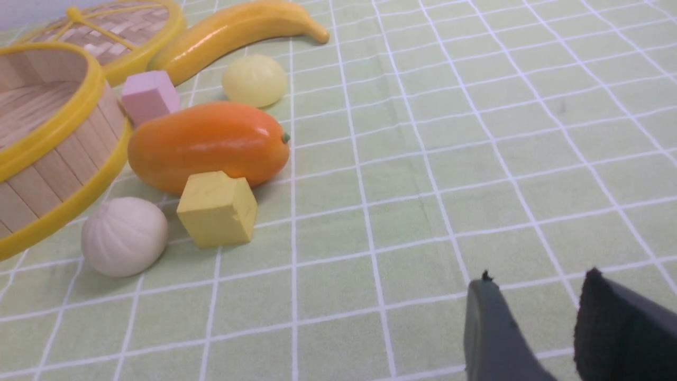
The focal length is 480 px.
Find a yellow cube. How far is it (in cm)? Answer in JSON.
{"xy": [217, 209], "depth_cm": 30.0}
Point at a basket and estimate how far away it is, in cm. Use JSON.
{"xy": [64, 122], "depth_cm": 34.8}
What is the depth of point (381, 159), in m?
0.35
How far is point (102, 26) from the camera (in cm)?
54.8
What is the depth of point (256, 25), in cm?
51.2
